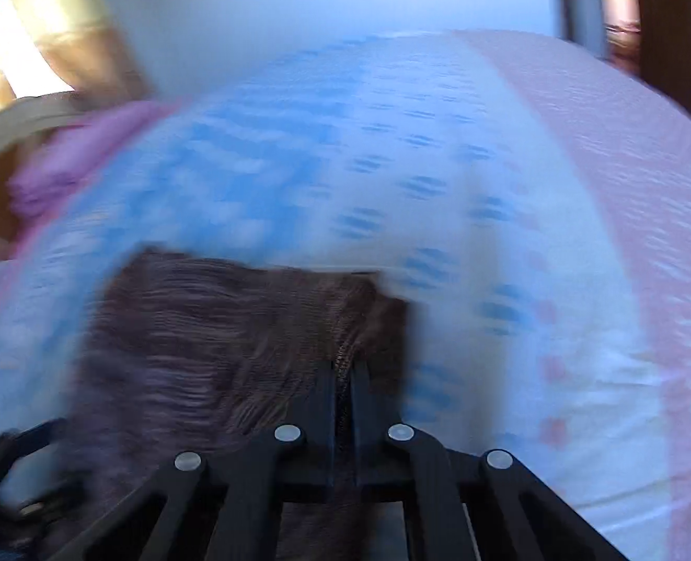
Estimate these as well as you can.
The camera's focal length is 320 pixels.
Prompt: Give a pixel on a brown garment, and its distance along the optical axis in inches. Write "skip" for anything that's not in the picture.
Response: (208, 345), 6.1 inches

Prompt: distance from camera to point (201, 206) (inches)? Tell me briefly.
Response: Maybe 12.5 inches.

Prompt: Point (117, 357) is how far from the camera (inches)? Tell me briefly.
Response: Roughly 6.0 inches.

